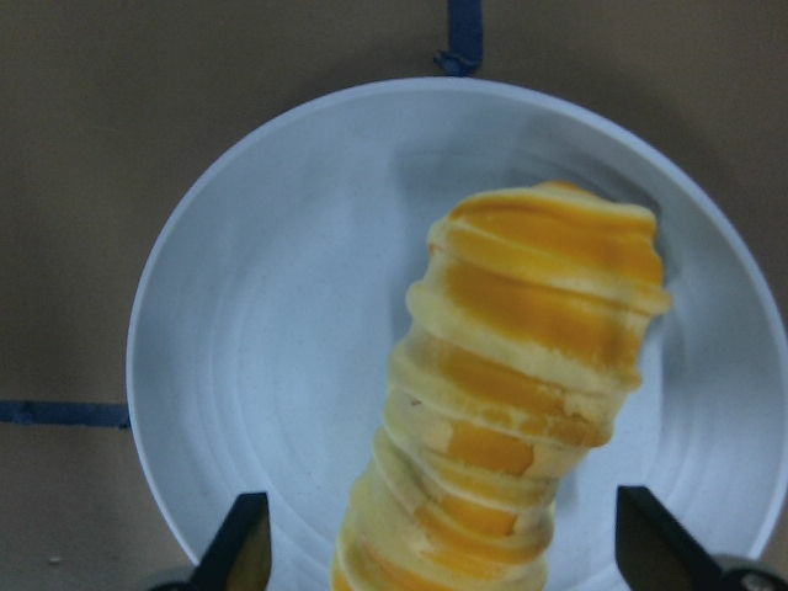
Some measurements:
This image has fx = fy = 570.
Cam-frame end effector up/down to face the plate at 269,314:
up
lateral correction for the plate at 269,314:
left
fingertip plane to the plate at 269,314 (cm):
4.7
